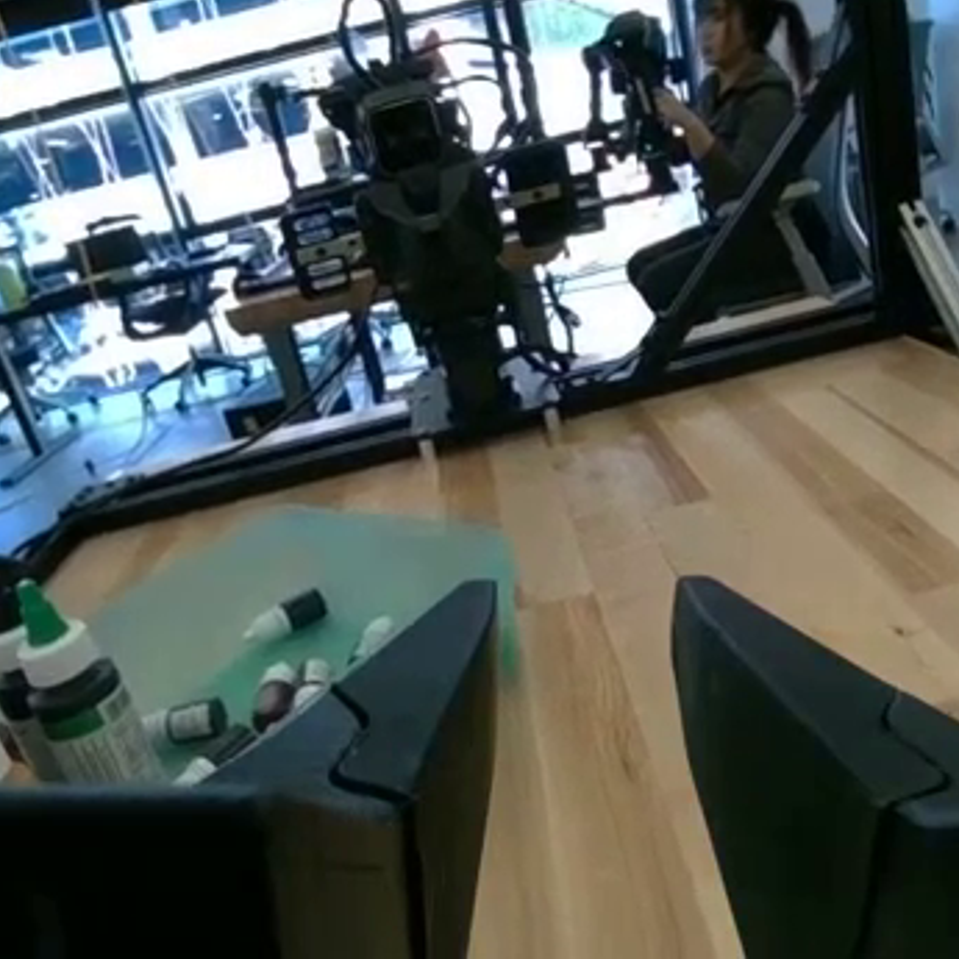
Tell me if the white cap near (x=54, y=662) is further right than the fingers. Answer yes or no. No.
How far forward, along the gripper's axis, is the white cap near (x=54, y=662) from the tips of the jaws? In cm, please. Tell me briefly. Around 20.3cm forward.
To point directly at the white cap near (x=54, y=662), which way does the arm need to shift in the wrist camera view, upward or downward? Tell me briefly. Down, in the image.
